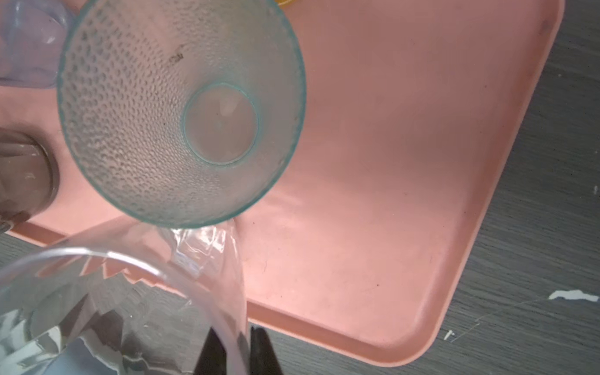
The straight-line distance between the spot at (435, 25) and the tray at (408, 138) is 0.071 m.
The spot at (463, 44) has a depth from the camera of 0.217 m.
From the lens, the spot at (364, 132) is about 0.214 m away.
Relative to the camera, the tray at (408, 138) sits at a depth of 0.219 m.
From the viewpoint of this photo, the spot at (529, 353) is 0.258 m away.
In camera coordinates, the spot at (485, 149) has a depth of 0.229 m.
